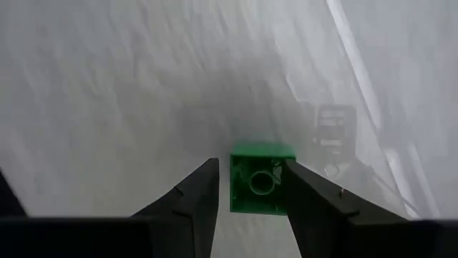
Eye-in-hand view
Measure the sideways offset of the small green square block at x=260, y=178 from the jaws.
0.5 cm right
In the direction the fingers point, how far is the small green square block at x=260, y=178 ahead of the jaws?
0.6 cm
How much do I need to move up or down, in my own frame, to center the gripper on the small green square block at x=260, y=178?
0.9 cm down
